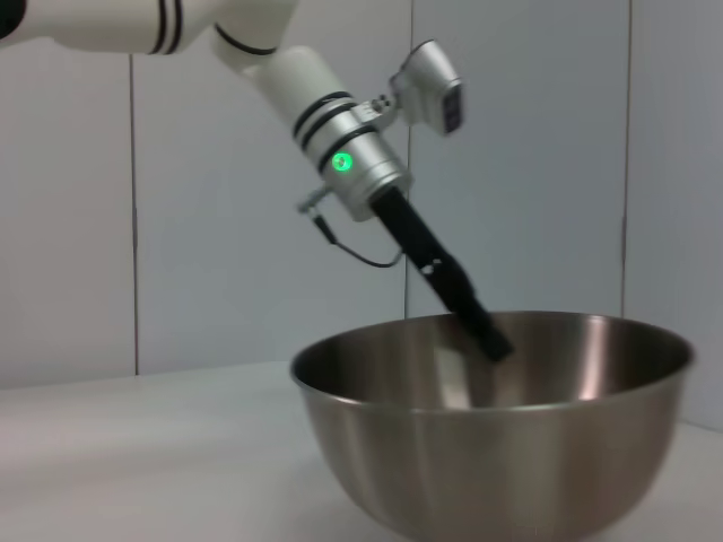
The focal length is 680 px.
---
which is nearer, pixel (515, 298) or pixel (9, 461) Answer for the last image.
Pixel (9, 461) is in front.
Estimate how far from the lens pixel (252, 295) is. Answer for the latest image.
36.3 inches.
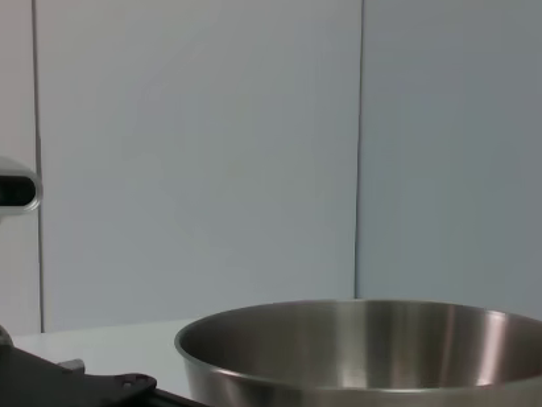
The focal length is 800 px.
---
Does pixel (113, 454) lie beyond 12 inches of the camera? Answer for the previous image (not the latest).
Yep.
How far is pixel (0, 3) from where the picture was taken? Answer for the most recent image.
32.1 inches.
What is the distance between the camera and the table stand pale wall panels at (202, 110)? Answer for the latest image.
It's about 36.3 inches away.
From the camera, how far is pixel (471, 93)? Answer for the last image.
It's 33.8 inches away.
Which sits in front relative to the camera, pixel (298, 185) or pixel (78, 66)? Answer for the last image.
Pixel (78, 66) is closest.
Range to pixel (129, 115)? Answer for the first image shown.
Roughly 32.2 inches.
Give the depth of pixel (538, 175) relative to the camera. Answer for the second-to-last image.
Approximately 32.3 inches.
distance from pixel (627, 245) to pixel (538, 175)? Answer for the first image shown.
About 5.9 inches apart.
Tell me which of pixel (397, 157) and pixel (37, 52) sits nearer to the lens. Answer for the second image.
Looks like pixel (37, 52).
